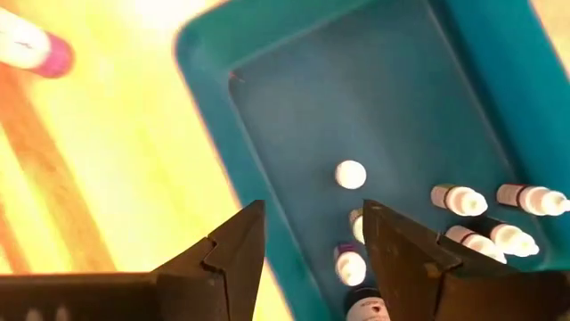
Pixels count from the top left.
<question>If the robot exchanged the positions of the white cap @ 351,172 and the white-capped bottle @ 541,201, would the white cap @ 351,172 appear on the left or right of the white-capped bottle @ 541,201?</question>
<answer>right</answer>
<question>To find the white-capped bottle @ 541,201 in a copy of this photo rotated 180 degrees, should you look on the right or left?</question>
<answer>left</answer>
